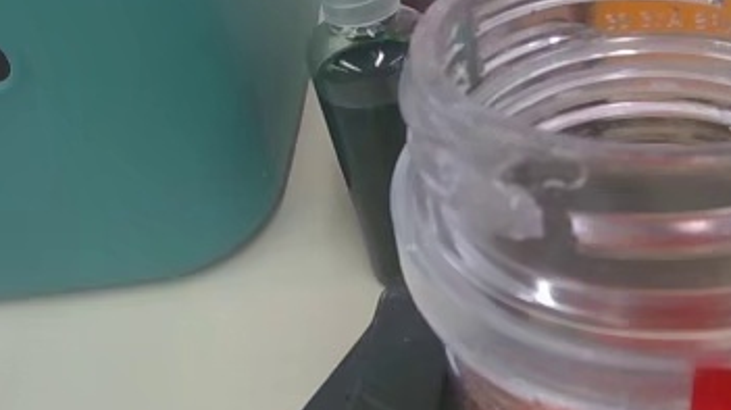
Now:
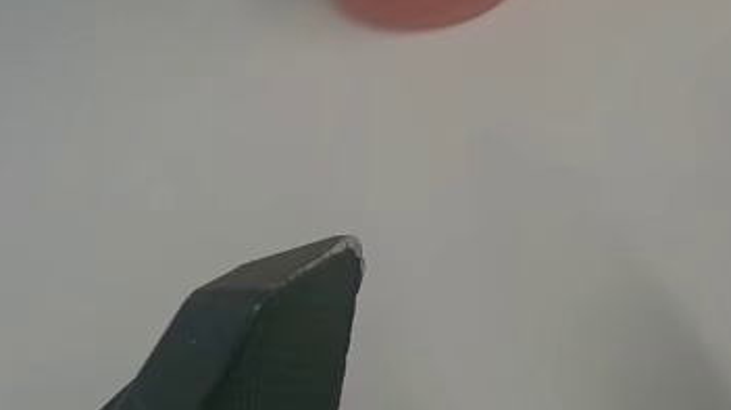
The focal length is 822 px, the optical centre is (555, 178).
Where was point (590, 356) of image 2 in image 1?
out of view
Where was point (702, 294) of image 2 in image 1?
out of view
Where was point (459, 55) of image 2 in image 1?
out of view
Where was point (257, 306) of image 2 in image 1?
on the gripper
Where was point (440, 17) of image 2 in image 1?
out of view
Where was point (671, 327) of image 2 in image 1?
out of view
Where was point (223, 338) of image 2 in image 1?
on the gripper
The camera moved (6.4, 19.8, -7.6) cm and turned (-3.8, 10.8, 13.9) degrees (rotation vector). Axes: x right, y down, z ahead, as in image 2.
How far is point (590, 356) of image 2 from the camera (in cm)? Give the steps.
Same point in image 1: out of view, so can't triangulate
Depth by eye ≈ 15.3 cm
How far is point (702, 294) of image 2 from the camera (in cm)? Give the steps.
Same point in image 1: out of view, so can't triangulate
Depth by eye ≈ 16.1 cm
